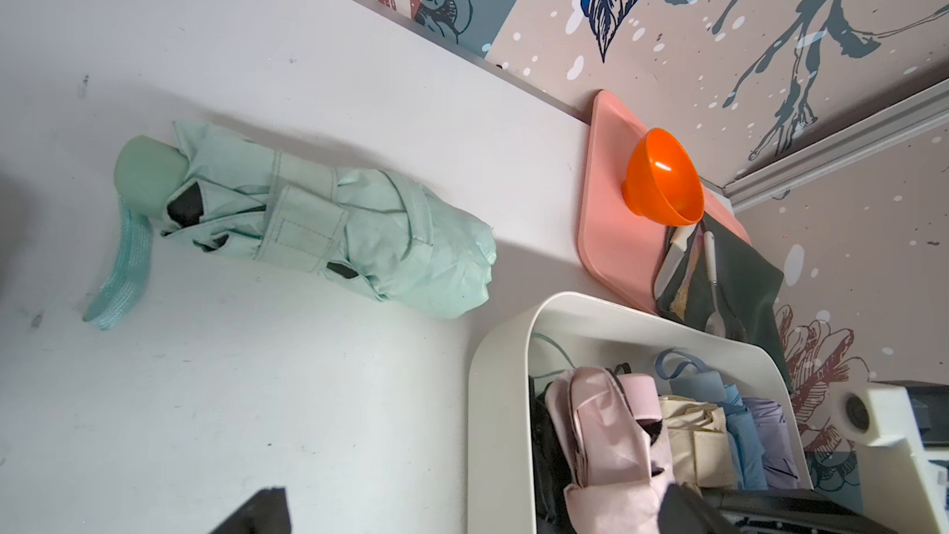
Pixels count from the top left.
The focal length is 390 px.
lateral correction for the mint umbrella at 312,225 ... left
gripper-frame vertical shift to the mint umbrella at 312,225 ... up by 2.6 centimetres
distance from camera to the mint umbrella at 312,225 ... 18.9 centimetres
